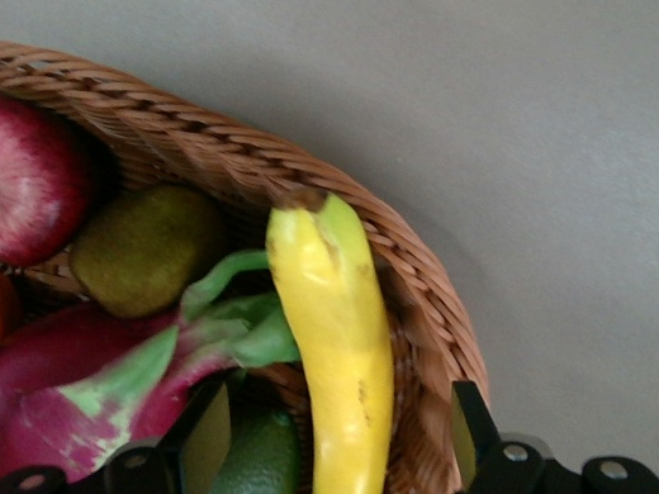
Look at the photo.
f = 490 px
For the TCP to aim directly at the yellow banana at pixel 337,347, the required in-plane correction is 0.2 cm left and 0.9 cm up.
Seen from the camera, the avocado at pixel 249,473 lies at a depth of 22.0 cm.
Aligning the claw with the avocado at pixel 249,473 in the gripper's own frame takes 4.4 cm left and 6.0 cm down.
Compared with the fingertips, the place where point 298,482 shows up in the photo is lower.
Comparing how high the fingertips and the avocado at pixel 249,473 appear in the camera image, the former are higher.
